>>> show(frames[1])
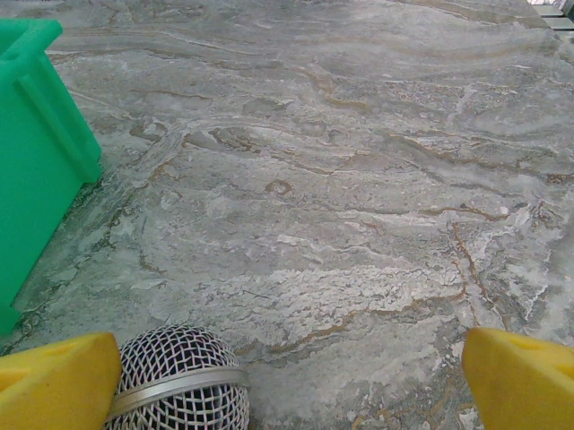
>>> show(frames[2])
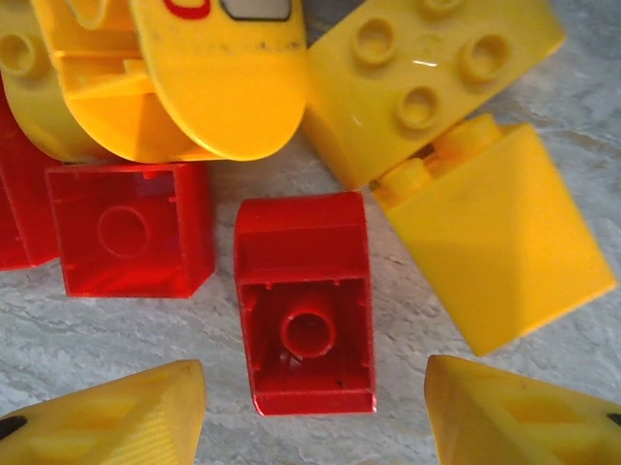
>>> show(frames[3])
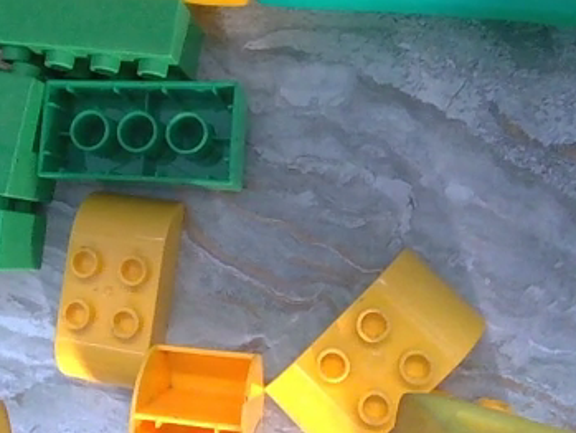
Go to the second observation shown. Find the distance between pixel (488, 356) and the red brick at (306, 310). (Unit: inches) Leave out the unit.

2.5

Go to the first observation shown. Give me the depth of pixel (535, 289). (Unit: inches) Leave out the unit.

6.3

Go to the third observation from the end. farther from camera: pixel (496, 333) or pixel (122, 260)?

pixel (122, 260)

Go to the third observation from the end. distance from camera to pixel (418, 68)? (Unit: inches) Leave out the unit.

10.8

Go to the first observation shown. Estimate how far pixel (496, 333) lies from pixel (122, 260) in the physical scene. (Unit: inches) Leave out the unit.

6.4

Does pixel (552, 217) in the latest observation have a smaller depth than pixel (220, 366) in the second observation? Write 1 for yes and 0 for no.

0

